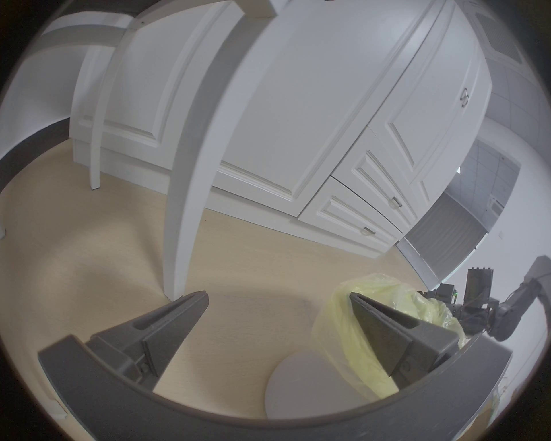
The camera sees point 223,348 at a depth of 19 cm.
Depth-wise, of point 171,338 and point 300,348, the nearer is point 171,338.
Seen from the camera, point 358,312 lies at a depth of 7 cm.
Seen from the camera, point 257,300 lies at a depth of 30 cm.
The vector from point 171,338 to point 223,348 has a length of 21 cm.
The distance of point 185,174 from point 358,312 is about 14 cm.
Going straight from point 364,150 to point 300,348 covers 54 cm.
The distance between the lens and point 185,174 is 9 cm.
